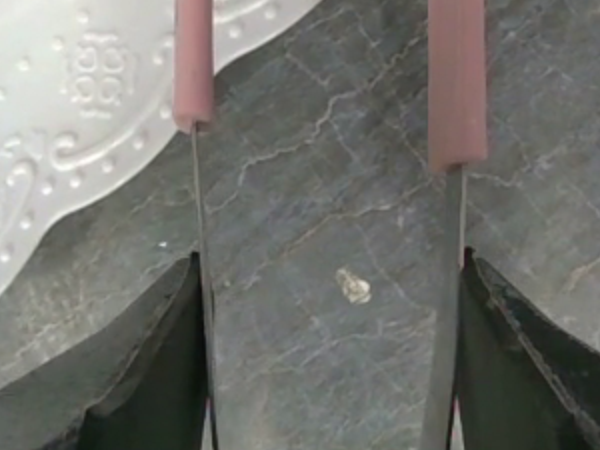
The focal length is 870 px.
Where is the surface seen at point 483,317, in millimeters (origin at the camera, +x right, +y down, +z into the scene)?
(25, 12, 117)

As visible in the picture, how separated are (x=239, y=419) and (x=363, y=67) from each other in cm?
9.8

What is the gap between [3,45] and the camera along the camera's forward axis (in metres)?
0.220

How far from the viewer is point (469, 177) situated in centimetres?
21.6

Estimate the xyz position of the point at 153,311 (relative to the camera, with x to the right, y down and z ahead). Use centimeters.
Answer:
(-1.9, 1.1, 11.6)

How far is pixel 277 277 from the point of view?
0.226m

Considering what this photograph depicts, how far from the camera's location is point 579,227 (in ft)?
0.708

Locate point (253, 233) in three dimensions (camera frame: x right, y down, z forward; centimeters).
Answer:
(-1.2, 0.2, 22.5)

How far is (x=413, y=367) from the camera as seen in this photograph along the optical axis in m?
0.225

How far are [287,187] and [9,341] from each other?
86 millimetres

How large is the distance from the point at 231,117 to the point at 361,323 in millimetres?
63

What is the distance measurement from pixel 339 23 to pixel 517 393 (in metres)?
0.139

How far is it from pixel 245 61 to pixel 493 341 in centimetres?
12.9

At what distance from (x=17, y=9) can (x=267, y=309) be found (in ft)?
0.326

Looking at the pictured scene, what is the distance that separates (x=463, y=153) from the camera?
13.7cm

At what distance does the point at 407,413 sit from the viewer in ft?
0.746

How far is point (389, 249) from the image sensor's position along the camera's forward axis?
222mm

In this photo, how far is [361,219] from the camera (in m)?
0.222
